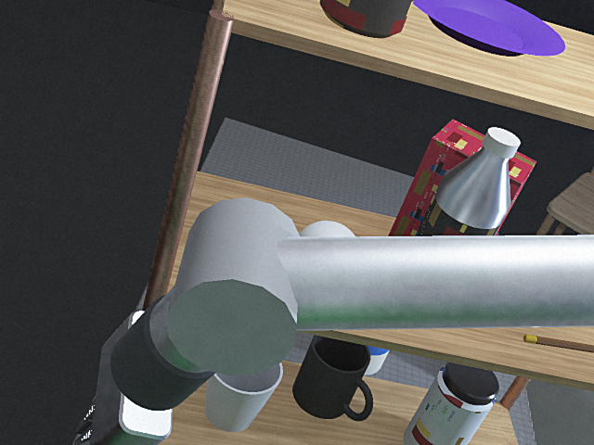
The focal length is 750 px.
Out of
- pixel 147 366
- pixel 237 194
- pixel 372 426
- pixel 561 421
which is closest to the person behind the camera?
pixel 147 366

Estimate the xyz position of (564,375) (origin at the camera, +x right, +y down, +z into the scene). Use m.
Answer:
(0.260, 0.149, 0.728)

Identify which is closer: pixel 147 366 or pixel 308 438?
pixel 147 366

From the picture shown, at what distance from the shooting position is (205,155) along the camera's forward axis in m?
2.90

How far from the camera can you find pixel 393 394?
1015 millimetres

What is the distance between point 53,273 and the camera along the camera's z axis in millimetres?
2165

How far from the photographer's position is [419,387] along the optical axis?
104.0 cm

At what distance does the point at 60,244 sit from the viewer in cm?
227.1

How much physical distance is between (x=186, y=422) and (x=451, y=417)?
31.0cm

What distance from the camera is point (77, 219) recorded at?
2.39 meters

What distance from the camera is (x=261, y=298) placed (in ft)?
1.46

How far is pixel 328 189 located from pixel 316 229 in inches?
28.13

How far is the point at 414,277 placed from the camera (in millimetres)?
473

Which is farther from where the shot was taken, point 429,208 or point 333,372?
point 333,372

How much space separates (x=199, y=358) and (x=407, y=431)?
0.53 meters

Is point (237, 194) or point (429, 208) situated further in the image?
point (237, 194)

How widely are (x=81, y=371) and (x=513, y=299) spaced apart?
1627 millimetres

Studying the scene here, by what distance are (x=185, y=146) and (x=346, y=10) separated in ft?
0.51

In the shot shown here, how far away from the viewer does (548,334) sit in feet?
2.54

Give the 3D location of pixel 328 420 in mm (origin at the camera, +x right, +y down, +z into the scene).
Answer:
(39, 250, 947)

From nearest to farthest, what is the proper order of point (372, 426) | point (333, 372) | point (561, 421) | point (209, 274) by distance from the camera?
point (209, 274) < point (333, 372) < point (372, 426) < point (561, 421)

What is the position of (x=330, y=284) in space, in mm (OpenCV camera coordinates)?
(21, 39, 470)

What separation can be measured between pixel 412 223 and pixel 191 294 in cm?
38.7
